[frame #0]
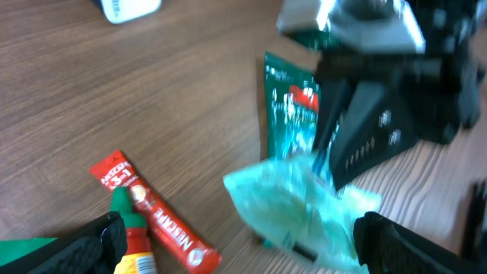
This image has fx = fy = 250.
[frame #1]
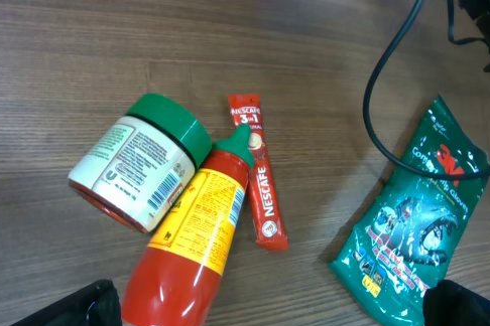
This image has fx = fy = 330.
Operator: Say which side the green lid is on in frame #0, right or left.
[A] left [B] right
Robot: A
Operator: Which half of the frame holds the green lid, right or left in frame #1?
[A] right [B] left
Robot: B
